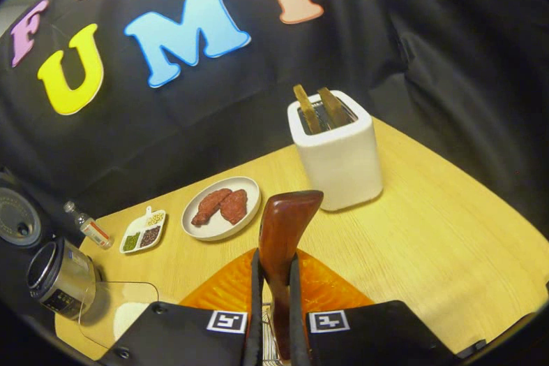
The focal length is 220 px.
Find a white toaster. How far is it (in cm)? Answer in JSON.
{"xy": [337, 145], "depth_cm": 29.4}
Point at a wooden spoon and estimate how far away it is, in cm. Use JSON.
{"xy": [282, 243], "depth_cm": 10.5}
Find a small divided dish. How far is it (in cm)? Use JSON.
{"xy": [143, 232], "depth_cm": 50.8}
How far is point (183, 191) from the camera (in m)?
0.645
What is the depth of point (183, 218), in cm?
47.5
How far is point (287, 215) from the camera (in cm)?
10.1
